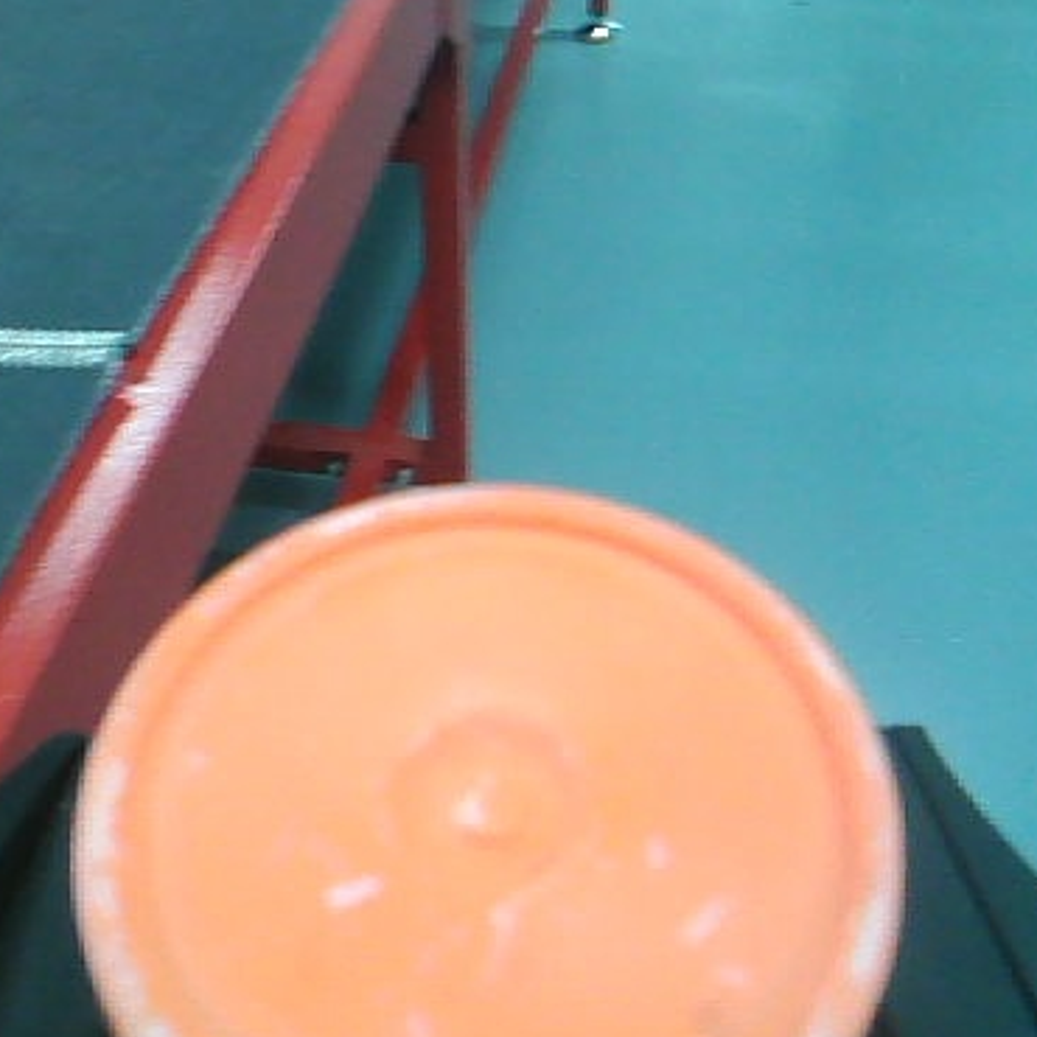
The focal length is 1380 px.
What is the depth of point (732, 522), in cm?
162.9
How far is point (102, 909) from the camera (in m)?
0.09
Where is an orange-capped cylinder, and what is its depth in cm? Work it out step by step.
Pixel: (483, 811)
Opposite edges: (77, 822), (898, 822)
Span in pixels = 898 - 77 = 821 px
True span ~ 5.4 cm
Depth = focal length * true span / span in pixels = 1380 * 5.4 / 821 = 9.1 cm
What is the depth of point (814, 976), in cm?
8.5
